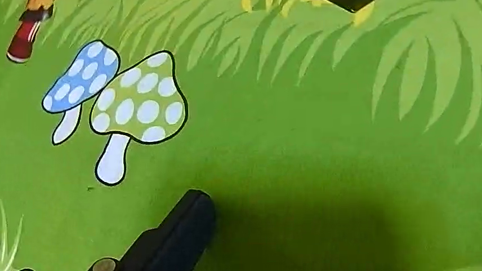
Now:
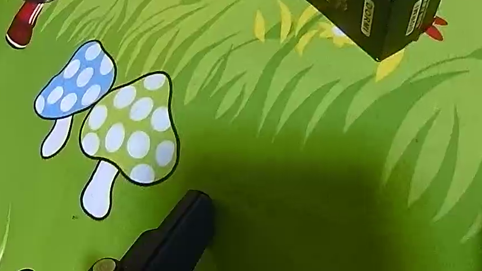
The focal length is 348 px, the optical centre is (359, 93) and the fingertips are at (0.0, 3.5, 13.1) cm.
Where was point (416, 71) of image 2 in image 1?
[388, 15]
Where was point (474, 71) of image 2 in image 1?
[439, 10]
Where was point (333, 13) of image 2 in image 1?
out of view
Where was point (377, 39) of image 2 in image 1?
out of view
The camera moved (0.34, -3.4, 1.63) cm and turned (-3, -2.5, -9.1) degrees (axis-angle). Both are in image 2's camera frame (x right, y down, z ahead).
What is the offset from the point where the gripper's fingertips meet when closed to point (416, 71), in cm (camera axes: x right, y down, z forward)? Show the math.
In image 1: (388, 15)
Lens distortion: small
Corrected for the turn = (388, 15) rotated by (3, 2.5, 9.1) degrees = (417, 2)
Disparity in y = 2 - 71 = -69 px
Pixels from centre = 2 - 93 = -91 px
Depth = (focal length * move down - pixels from centre * move ahead) / disparity = (348 * (-3.4) - (-91) * 1.63) / (-69) = (-1183.2 - (-148.33)) / (-69) = -1034.87 / (-69) = 15.0 cm
Right of the camera = (x - centre x) * depth / focal length = (416 - 359) * 15.0 / 348 = 2.5 cm
Down from the camera = (y - centre y) * depth / focal length = (71 - 93) * 15.0 / 348 = -0.9 cm
Offset = (right, down, depth) - fingertips = (2.5, -0.9, 15.0) - (0.0, 3.5, 13.1) = (2.5, -4.4, 1.9) cm
Would the fingertips close on that exact spot? no
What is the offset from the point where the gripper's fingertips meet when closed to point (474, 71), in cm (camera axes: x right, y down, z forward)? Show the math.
In image 1: (439, 10)
Lens distortion: small
Corrected for the turn = (439, 10) rotated by (3, 2.5, 9.1) degrees = (470, 5)
Disparity in y = 5 - 71 = -66 px
Pixels from centre = 5 - 93 = -88 px
Depth = (focal length * move down - pixels from centre * move ahead) / disparity = (348 * (-3.4) - (-88) * 1.63) / (-66) = (-1183.2 - (-143.44)) / (-66) = -1039.76 / (-66) = 15.8 cm
Right of the camera ≈ 5.4 cm
Down from the camera ≈ -1.0 cm
Offset = (right, down, depth) - fingertips = (5.4, -1.0, 15.8) - (0.0, 3.5, 13.1) = (5.4, -4.5, 2.7) cm
Would the fingertips close on that exact spot? no
